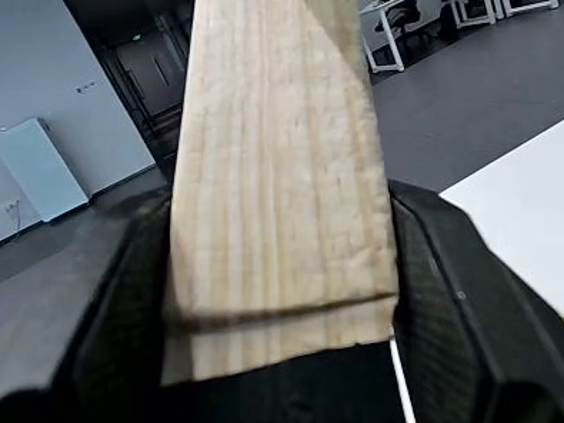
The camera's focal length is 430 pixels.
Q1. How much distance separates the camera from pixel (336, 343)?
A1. ~7.1 centimetres

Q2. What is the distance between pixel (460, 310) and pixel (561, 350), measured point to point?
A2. ~1.3 centimetres

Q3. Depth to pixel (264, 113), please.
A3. ~8.9 centimetres

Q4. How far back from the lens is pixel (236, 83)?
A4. ~9.2 centimetres

